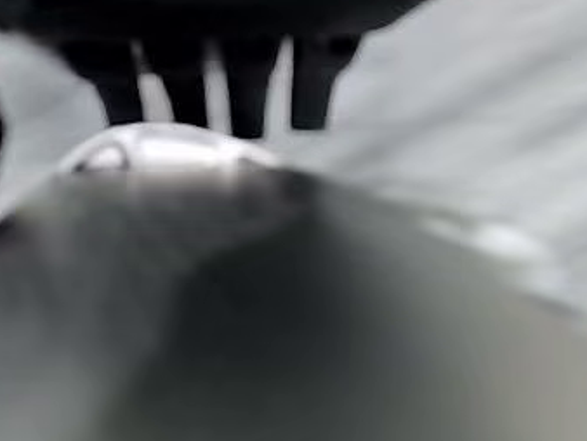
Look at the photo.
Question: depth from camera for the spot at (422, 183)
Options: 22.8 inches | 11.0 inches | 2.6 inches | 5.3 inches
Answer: 22.8 inches

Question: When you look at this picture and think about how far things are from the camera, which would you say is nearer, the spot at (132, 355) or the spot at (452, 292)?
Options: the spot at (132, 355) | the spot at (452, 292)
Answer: the spot at (132, 355)

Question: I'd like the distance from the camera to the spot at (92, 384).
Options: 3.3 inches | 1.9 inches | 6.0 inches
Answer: 3.3 inches

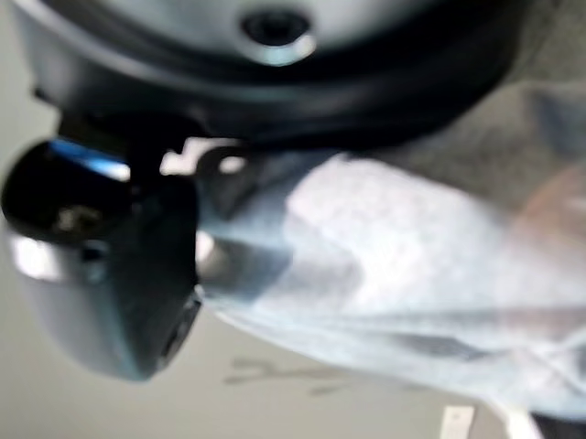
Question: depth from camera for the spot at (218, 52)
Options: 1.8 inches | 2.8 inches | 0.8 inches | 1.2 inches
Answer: 1.8 inches

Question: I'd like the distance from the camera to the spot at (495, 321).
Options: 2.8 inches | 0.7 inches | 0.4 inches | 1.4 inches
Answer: 2.8 inches

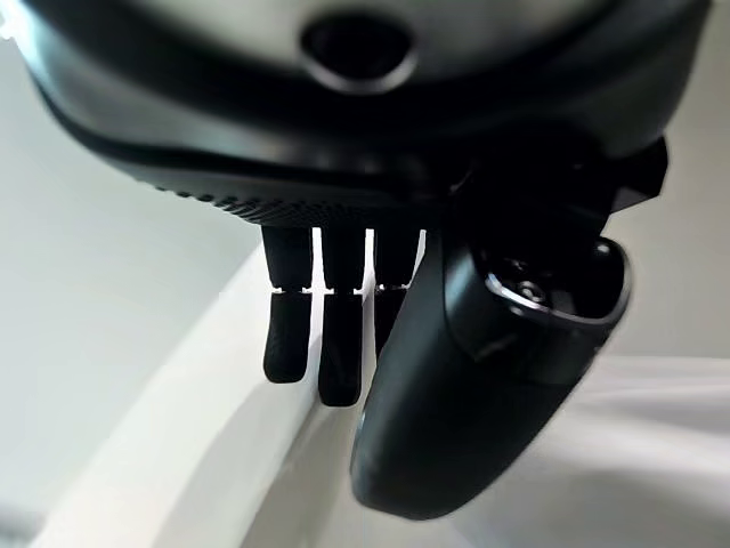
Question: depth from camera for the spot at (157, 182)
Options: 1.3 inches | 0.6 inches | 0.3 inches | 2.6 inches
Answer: 2.6 inches

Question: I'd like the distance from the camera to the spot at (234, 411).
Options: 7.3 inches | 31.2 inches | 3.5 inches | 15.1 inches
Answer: 7.3 inches

